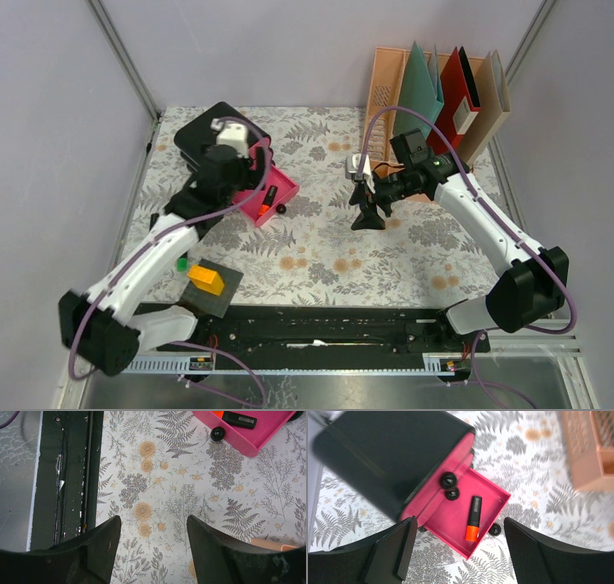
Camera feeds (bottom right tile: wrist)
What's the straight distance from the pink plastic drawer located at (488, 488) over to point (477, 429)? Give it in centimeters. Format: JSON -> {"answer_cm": 19.2}
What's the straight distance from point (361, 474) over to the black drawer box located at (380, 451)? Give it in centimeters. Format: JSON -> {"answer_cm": 4.3}
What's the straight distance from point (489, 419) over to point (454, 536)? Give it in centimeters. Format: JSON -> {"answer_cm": 35.4}
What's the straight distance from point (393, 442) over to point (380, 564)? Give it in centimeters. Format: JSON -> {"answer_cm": 19.9}
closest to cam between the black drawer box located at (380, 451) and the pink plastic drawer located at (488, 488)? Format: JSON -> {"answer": "black drawer box"}
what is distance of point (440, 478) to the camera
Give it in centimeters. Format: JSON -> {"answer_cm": 23.6}
